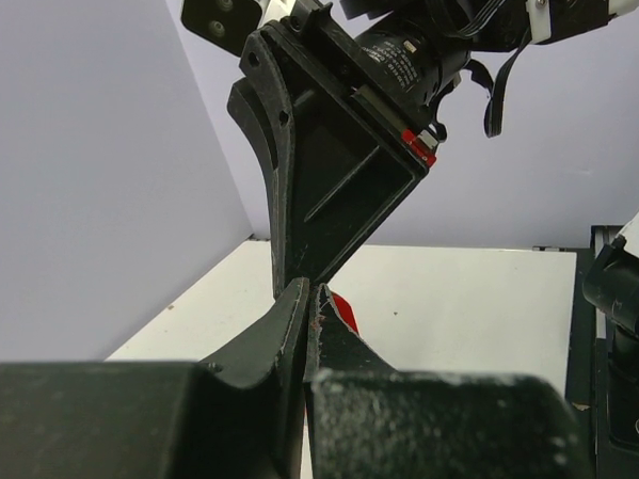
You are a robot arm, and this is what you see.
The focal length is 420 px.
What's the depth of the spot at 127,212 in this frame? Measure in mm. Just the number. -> 787
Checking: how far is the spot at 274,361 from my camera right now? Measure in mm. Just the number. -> 78
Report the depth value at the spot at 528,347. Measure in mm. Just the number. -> 520
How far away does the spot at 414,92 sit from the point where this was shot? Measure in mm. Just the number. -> 214
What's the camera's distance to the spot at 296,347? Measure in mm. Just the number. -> 90
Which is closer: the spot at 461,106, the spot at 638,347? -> spot at 638,347
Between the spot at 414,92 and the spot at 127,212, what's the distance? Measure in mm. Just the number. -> 705
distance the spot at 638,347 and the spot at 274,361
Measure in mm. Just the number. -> 471
